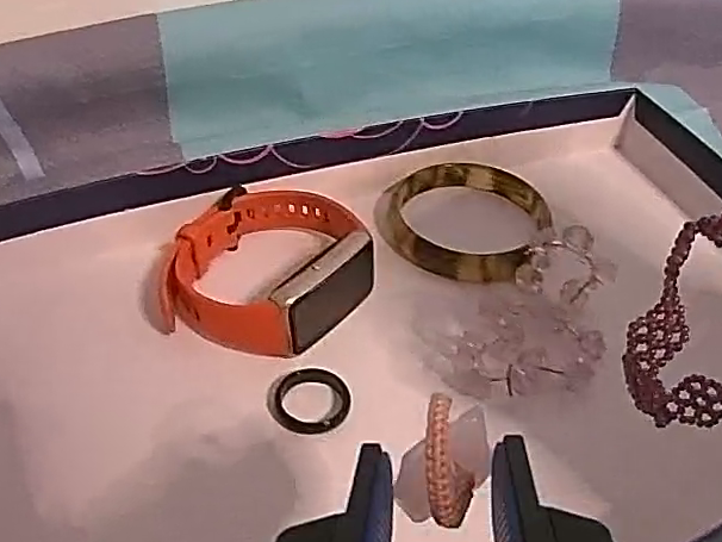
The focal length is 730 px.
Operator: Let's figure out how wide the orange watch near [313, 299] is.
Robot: 6.7 cm
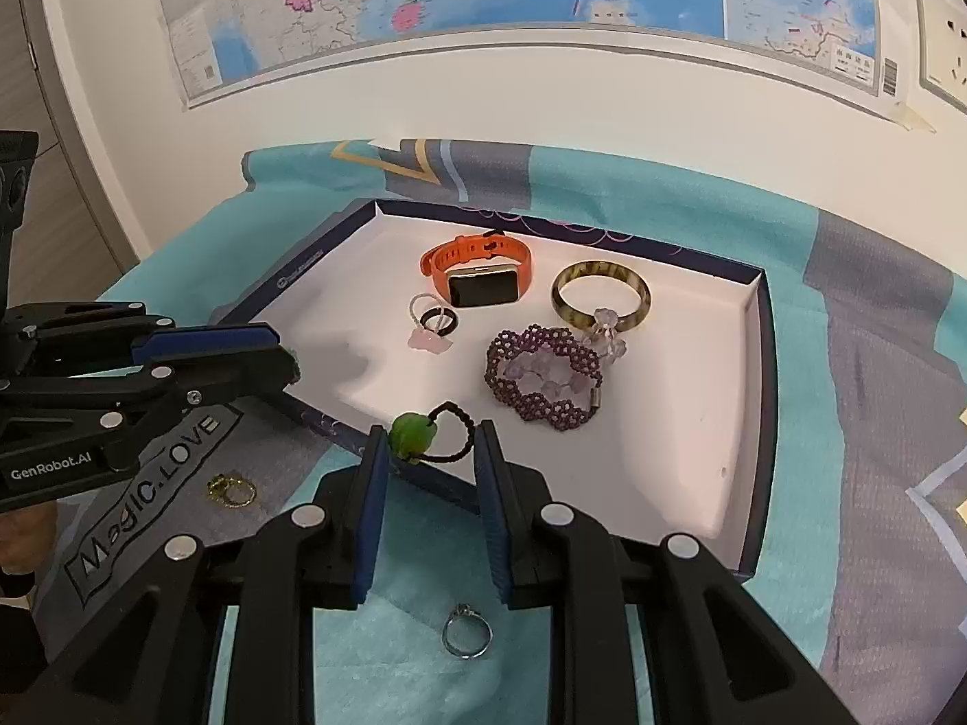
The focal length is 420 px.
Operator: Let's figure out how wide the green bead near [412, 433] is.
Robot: 1.3 cm
